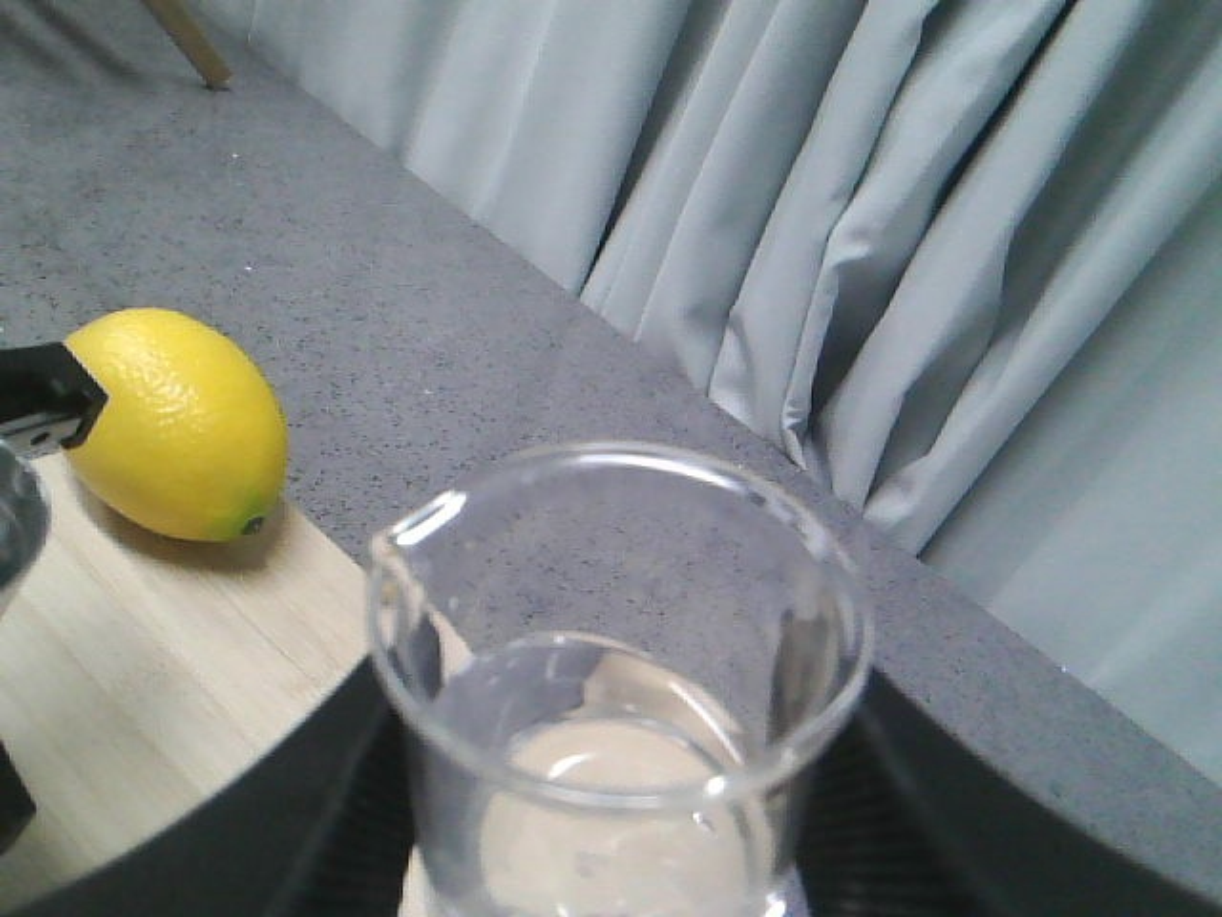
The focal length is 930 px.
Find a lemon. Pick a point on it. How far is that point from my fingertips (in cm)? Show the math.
Where the fingertips would meet: pixel (623, 692), depth ≈ 11.7 cm
Lemon: pixel (184, 453), depth ≈ 28.7 cm
Forward = object depth − fingertip depth = 28.7 − 11.7 = 17.0 cm
Right of the fingertips ≈ -13.3 cm
Down from the fingertips ≈ -2.7 cm
Distance = √(forward² + right² + down²) = √(17.0² + (-13.3)² + (-2.7)²) = 21.8 cm
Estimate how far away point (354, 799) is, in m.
0.08
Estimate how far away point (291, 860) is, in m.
0.07
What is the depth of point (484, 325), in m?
0.57
